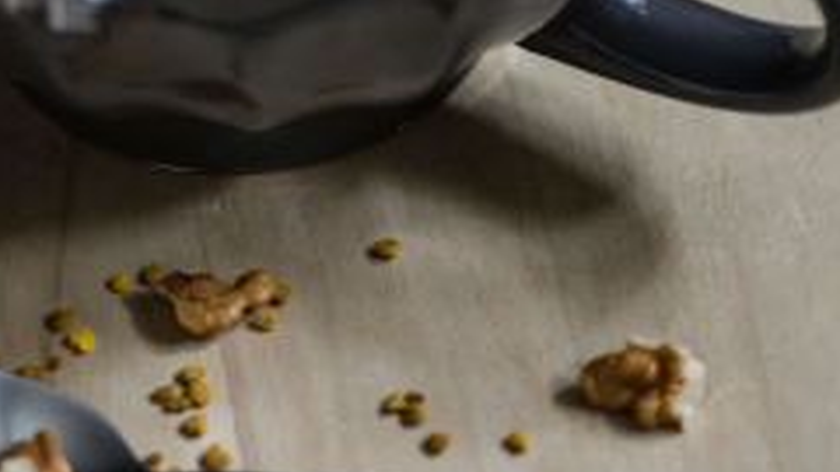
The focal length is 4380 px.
So how far away from us is the walnut piece located at column 218, row 298 in this picture in cm? Just the number.
59.9
Depth estimate for the spot at column 61, row 382, please. Report lengths in cm. Just the number.
59.5
Tell me the distance between the spot at column 306, row 354 and the walnut piece located at column 218, row 298. Report lengths in cm. Just the number.
1.4
So how far away from us is the spot at column 306, row 354 in this picture in cm? Just the number.
59.6
Measure the spot at column 61, row 382 to the spot at column 106, row 222, straight line. Report lengths in cm. Just the number.
2.8
